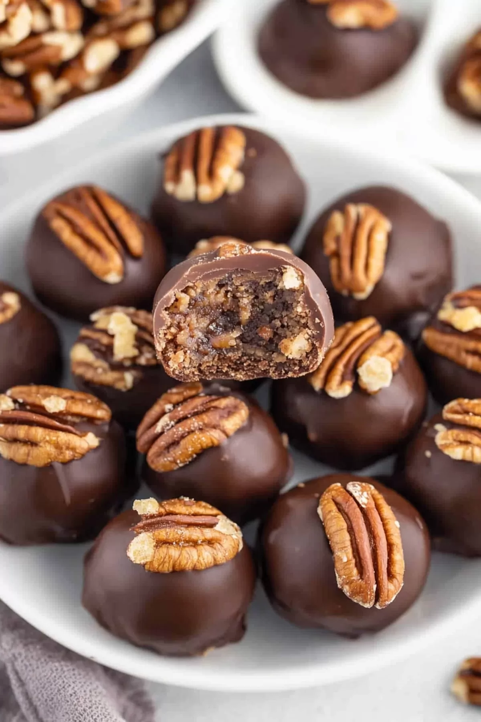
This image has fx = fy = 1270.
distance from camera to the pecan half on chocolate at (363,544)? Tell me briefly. About 26.2 centimetres.
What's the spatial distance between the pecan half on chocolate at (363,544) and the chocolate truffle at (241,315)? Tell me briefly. Just about 5.3 centimetres.
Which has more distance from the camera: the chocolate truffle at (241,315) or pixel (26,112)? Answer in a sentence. Pixel (26,112) is further.
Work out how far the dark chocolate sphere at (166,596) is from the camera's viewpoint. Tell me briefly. 26.1 centimetres, roughly.
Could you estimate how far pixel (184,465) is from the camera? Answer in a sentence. I'd estimate 27.5 centimetres.
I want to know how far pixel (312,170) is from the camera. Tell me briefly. Close to 32.8 centimetres.
